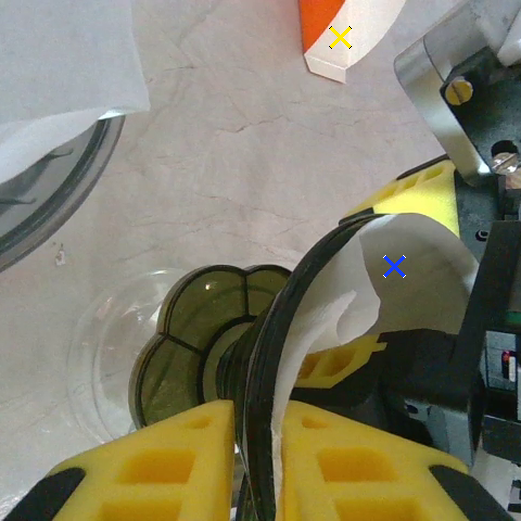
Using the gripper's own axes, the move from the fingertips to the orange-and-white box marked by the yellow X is 2.9 in to the right, 3.4 in up and 13.0 in forward.
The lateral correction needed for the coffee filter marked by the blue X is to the right.
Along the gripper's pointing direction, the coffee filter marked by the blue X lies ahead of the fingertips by 2.3 in.
